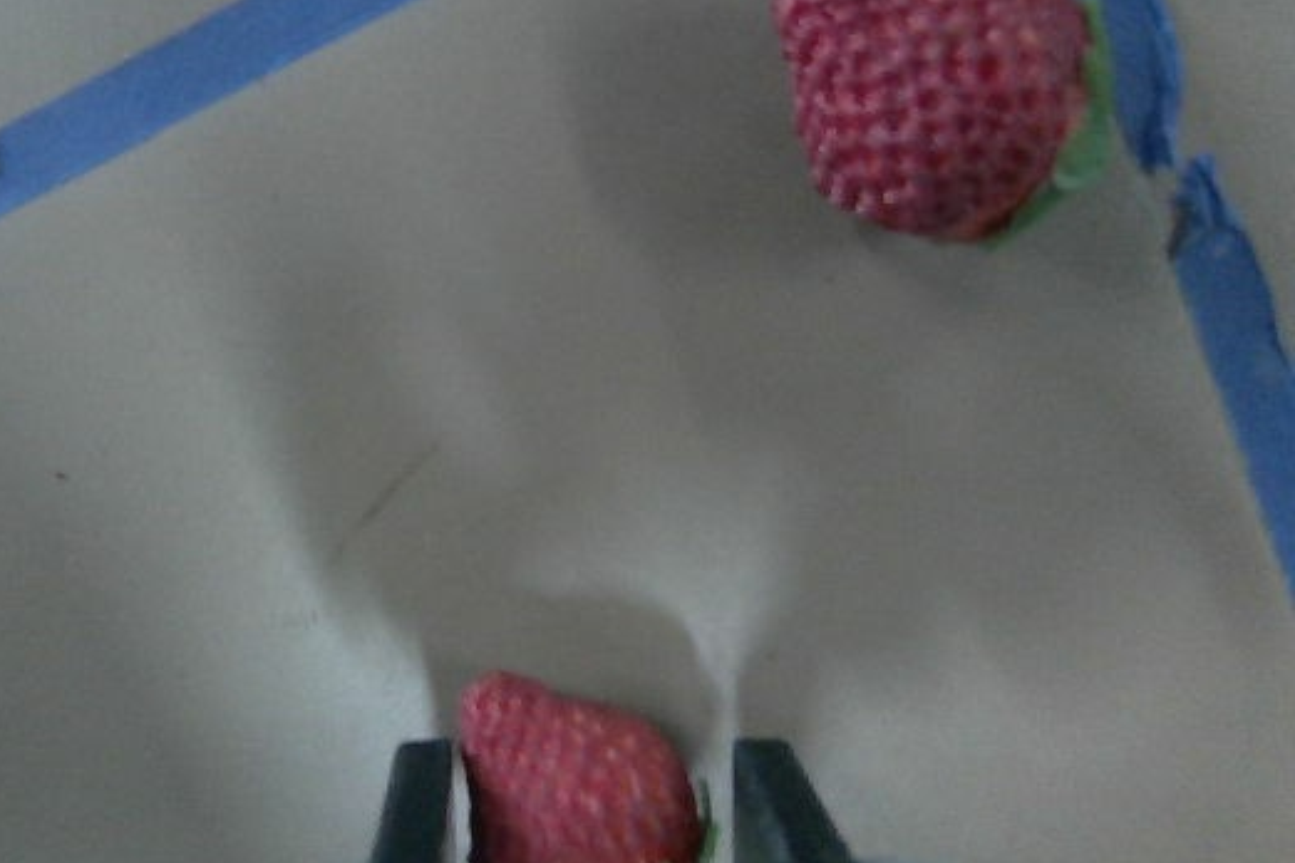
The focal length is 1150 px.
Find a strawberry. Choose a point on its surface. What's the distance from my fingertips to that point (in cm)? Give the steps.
Where the fingertips would meet: pixel (592, 810), depth ≈ 16.0 cm
Strawberry: pixel (951, 68), depth ≈ 11.5 cm
Ahead = object depth - fingertip depth = 11.5 - 16.0 = -4.5 cm
Right of the fingertips ≈ 3.2 cm
Down from the fingertips ≈ -9.1 cm
Straight-line distance = √(ahead² + right² + down²) = √((-4.5)² + 3.2² + (-9.1)²) = 10.6 cm
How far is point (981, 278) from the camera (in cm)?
14.6
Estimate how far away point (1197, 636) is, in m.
0.152
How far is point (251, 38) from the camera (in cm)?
14.8
